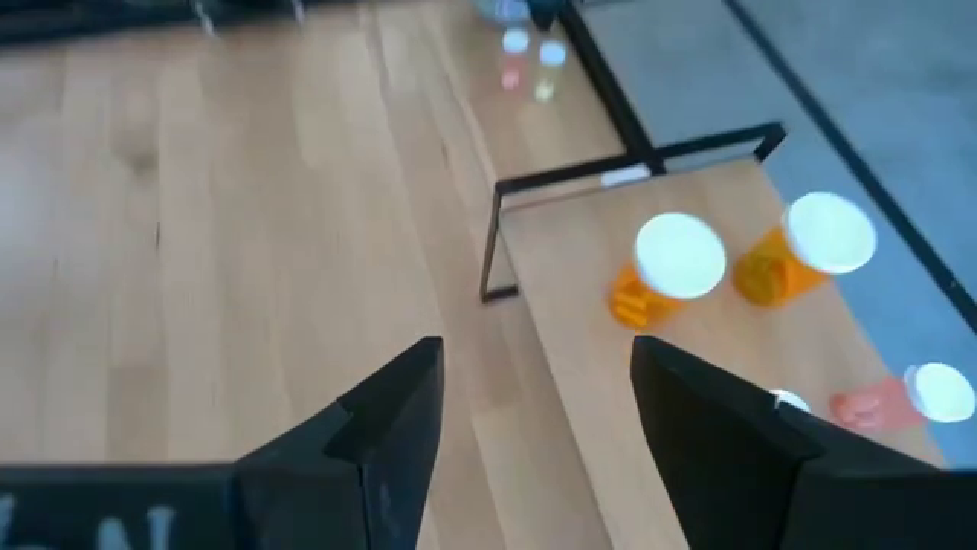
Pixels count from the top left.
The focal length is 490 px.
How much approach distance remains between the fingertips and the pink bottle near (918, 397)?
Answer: 10.3 centimeters
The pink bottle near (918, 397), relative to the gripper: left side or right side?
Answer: right
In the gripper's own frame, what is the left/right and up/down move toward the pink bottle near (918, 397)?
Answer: right: 19.8 centimeters and down: 8.4 centimeters
